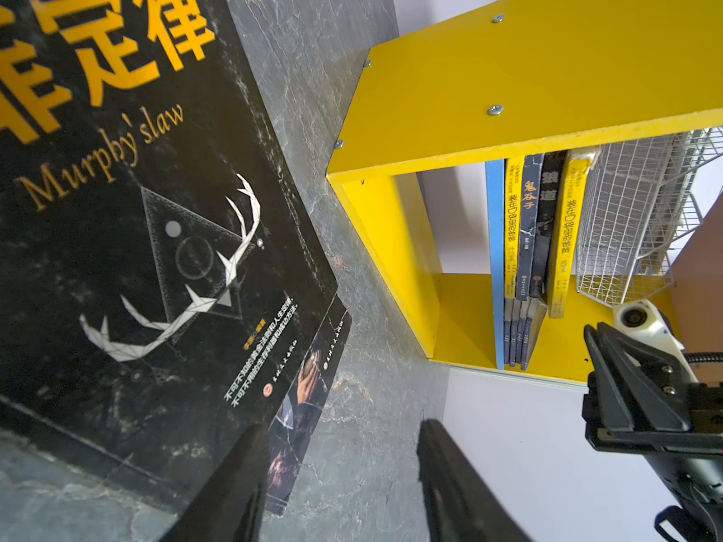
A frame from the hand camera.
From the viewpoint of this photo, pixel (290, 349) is 18.1 cm away.
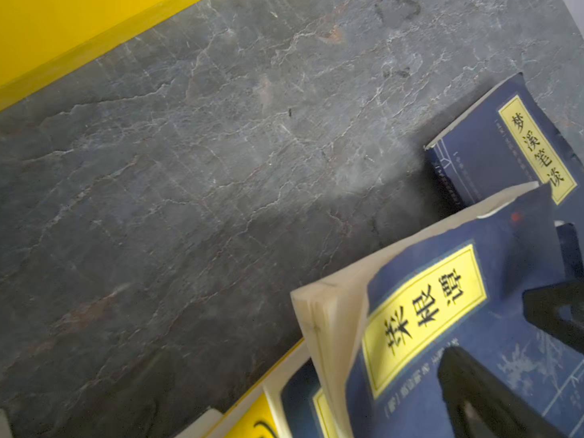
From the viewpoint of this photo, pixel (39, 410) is 14.0 cm away.
